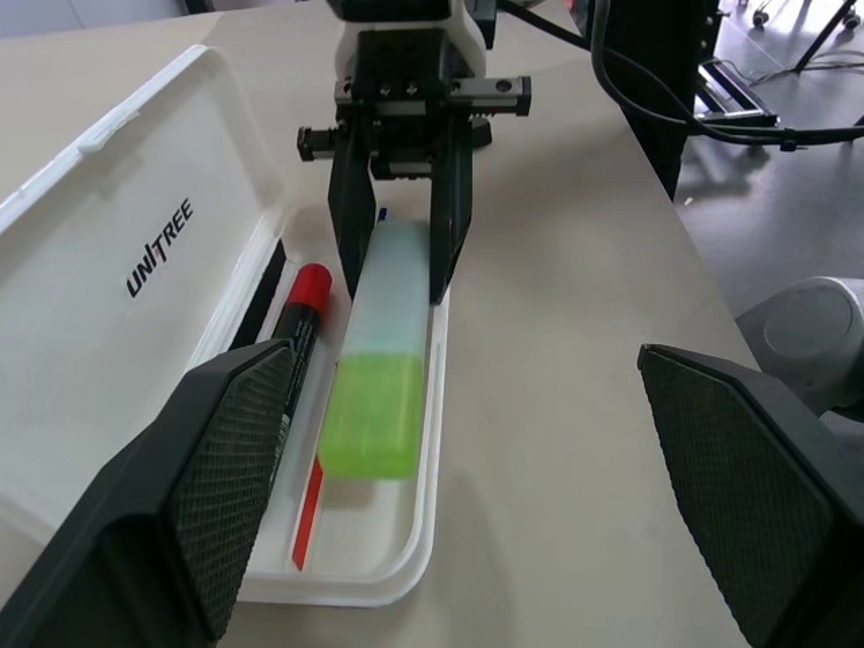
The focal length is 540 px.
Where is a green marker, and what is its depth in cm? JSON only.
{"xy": [373, 419], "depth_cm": 14.4}
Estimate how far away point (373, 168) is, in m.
0.227
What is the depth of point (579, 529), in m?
0.160
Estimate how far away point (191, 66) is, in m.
0.192
